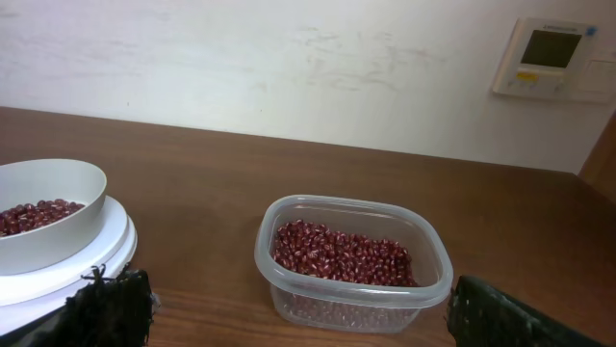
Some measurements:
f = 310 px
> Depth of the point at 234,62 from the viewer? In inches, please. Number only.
22.2
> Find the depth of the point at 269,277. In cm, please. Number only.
23.0
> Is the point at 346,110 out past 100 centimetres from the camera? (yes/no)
no
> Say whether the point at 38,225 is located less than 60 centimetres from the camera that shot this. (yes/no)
yes
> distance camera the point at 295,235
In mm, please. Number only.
295
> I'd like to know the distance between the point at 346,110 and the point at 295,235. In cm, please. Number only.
36.1
